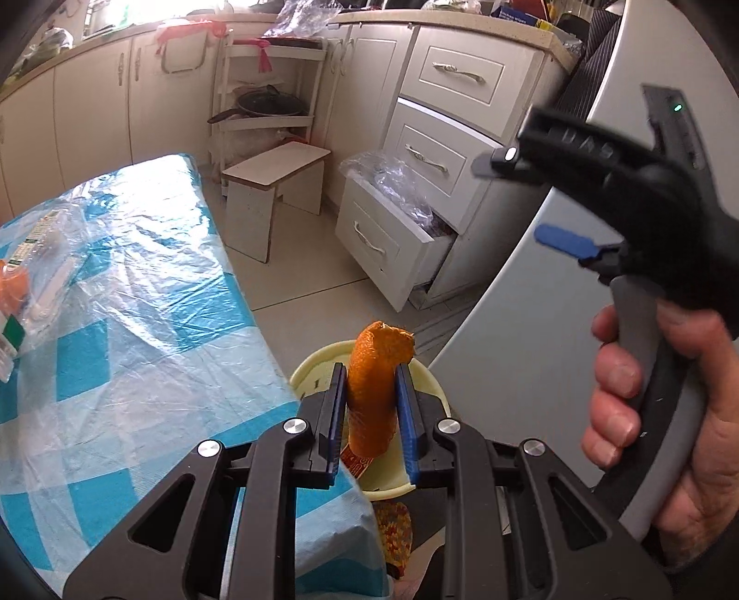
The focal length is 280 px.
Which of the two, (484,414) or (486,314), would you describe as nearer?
(486,314)

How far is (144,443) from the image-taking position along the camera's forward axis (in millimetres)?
100

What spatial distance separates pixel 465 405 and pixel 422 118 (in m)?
0.616

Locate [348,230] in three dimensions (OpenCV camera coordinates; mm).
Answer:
(-51, -188, 753)

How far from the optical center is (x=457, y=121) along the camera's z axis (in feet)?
1.584

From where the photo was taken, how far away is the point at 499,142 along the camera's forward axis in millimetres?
428

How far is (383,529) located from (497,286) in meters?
0.434

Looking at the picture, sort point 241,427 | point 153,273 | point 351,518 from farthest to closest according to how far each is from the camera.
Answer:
point 153,273 → point 241,427 → point 351,518

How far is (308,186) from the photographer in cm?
94.9

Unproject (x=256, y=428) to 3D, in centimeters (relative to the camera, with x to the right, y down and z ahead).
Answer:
(-5.6, 6.4, 12.5)

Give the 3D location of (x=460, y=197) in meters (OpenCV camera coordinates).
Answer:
(0.191, -0.211, 0.539)

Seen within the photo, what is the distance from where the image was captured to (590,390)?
0.288 meters

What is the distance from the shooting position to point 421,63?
476mm

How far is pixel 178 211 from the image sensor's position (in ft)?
0.750

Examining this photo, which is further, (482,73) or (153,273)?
(482,73)

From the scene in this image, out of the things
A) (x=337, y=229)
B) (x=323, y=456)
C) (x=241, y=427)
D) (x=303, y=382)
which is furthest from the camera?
(x=337, y=229)

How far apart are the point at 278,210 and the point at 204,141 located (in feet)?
1.580

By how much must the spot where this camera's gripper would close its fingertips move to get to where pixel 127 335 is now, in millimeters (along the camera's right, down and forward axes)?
(-158, -12, 6)

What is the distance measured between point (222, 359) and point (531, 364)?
1.295ft

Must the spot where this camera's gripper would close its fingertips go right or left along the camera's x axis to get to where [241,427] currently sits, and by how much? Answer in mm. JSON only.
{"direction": "left", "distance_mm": 63}

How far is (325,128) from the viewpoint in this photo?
0.872 m

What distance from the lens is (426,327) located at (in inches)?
30.74

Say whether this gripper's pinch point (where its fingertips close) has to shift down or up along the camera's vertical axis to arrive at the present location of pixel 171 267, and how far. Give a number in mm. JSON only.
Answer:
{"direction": "up", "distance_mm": 60}

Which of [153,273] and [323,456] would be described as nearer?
[323,456]

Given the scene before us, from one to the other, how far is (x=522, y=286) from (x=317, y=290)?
0.553 m

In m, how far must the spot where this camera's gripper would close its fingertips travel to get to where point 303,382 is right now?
0.259

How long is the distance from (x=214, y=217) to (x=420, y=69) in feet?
2.658
